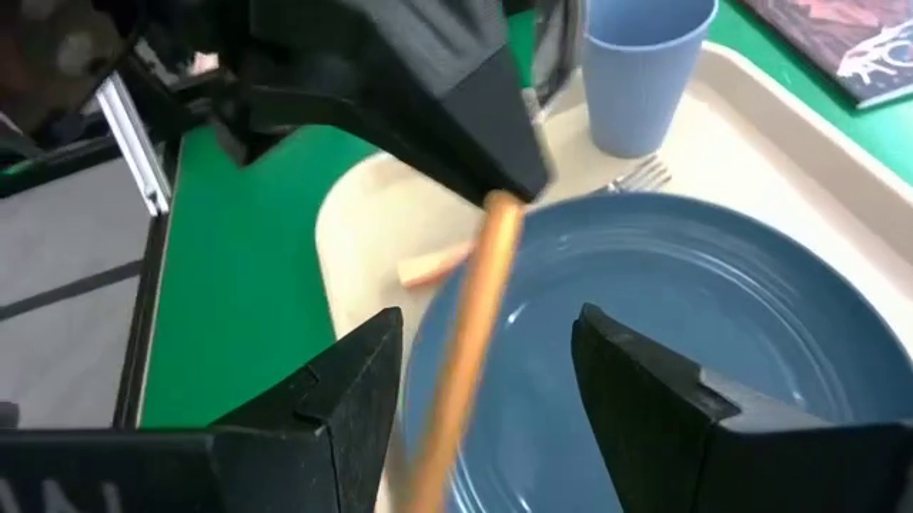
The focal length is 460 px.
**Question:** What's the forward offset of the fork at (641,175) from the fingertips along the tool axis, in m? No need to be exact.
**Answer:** 0.24

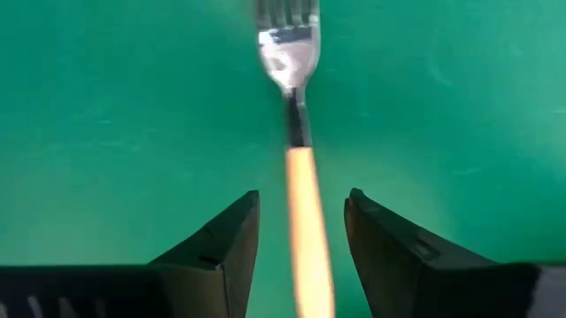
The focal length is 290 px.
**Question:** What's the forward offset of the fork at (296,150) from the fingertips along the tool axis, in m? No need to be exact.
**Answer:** 0.04

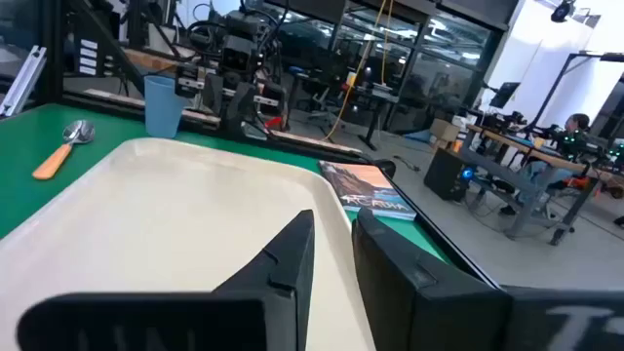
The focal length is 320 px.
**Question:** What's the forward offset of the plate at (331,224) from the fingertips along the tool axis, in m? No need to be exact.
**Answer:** 0.31

